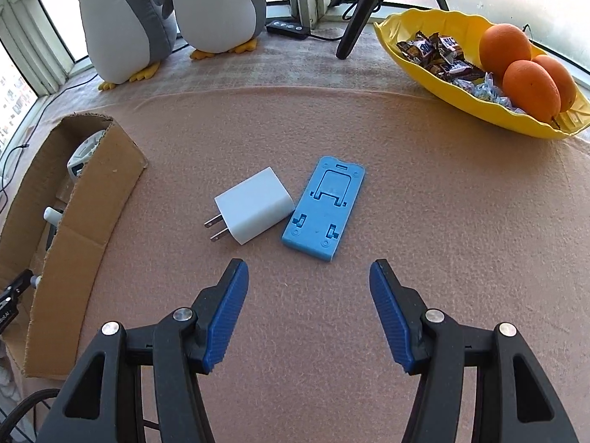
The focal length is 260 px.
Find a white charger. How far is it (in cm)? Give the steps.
Pixel: (258, 203)
Edge pixels: (233, 187), (259, 233)
Span in pixels = sqrt((259 - 233)**2 + (233 - 187)**2) = 53 px
True span ~ 3.7 cm
Depth = focal length * true span / span in pixels = 260 * 3.7 / 53 = 18.2 cm
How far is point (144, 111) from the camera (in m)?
0.273
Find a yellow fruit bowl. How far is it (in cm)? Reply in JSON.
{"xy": [399, 27], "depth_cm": 24.3}
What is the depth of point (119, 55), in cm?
27.9
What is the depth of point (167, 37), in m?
0.300
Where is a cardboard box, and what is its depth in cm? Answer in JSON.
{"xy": [87, 209], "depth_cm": 15.8}
